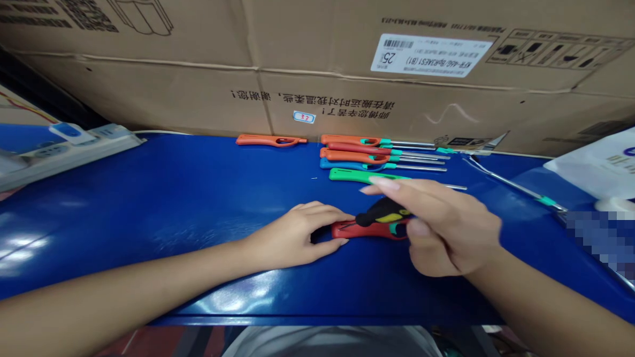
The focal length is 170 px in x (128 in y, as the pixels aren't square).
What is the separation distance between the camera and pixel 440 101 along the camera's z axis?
0.30m

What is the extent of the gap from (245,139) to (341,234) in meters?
0.32

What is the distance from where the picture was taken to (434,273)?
0.12 meters

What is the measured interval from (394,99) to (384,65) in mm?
72

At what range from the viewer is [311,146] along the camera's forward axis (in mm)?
394

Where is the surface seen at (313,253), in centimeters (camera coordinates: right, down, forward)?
(-0.5, 11.8, 20.0)

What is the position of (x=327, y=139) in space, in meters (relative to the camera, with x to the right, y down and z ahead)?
(0.021, -0.109, 0.365)

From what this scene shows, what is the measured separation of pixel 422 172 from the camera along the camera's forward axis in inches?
14.45

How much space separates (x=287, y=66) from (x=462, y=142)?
0.43 metres

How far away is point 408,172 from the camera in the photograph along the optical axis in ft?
1.18

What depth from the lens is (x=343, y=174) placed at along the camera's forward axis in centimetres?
32.4

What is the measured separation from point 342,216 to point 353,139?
23.4 centimetres

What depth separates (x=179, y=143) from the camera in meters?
0.39

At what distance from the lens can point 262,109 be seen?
1.105 feet

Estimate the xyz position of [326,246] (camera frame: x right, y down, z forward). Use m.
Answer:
(0.011, 0.114, 0.213)

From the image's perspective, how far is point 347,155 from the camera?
33.3 centimetres
